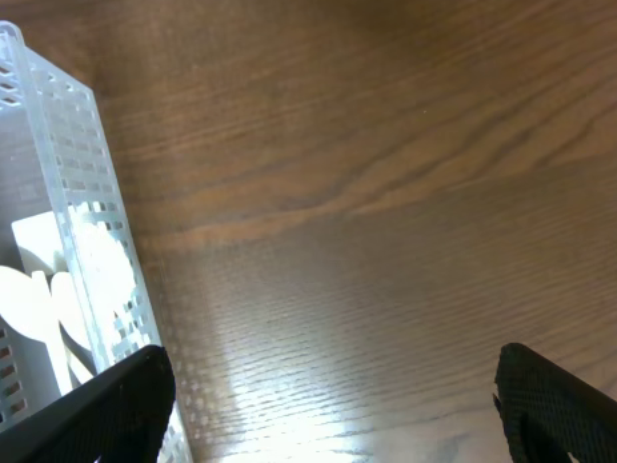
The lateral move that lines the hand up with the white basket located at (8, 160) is 24 centimetres left.
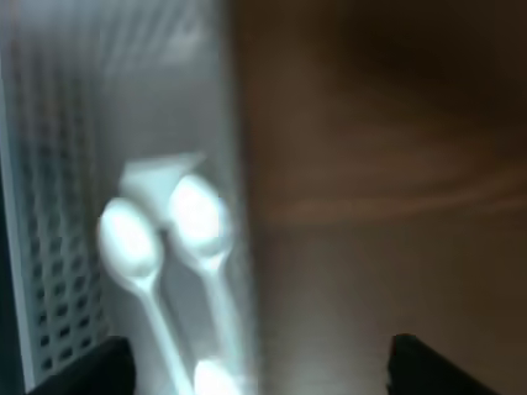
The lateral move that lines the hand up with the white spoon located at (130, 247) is 9 centimetres left.
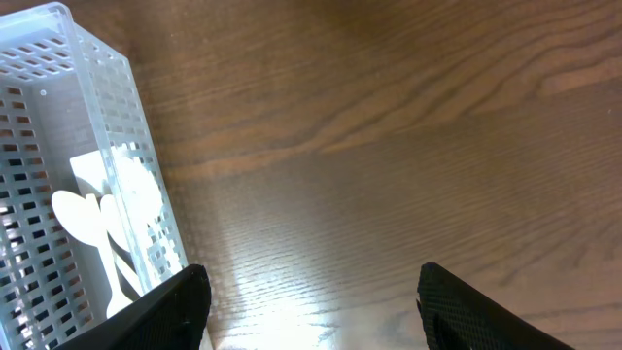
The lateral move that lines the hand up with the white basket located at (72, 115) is 24 centimetres left.
